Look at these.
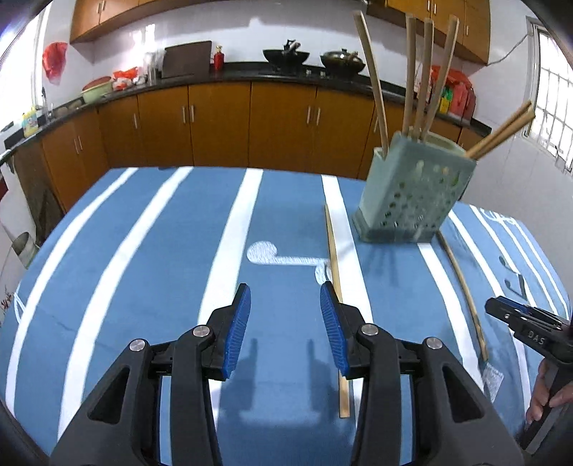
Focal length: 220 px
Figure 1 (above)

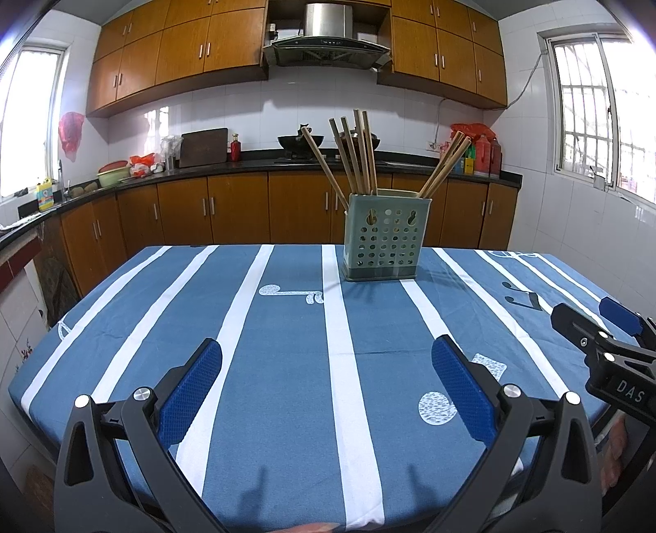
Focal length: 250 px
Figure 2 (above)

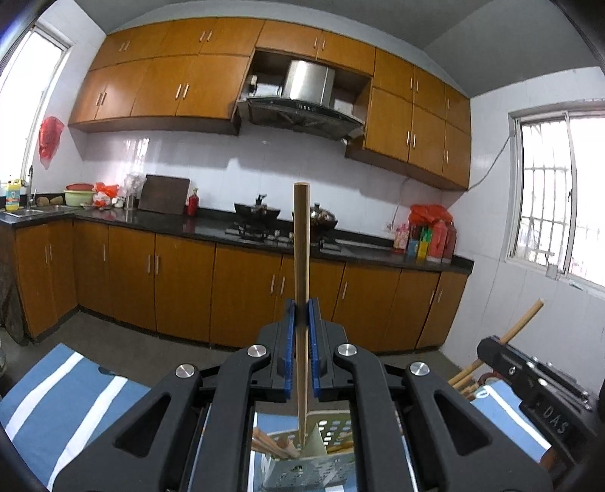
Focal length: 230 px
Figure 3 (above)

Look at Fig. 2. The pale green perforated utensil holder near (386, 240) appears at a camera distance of 39.5 cm.
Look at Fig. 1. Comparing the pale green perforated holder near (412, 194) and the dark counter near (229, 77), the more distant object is the dark counter.
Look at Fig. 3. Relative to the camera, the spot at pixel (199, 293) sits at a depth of 127.0 cm.
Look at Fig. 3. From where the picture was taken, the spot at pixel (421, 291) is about 152.8 cm away.
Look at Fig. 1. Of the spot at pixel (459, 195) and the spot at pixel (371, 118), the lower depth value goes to the spot at pixel (459, 195).
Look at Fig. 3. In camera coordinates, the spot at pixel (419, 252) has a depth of 185.7 cm.
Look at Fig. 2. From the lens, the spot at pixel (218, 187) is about 137.9 cm away.
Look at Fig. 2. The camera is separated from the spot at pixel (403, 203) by 36.7 cm.
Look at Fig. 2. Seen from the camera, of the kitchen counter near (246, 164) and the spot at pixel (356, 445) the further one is the kitchen counter near (246, 164).
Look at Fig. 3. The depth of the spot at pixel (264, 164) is 174.5 cm.
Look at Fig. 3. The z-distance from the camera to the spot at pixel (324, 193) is 186.3 cm.
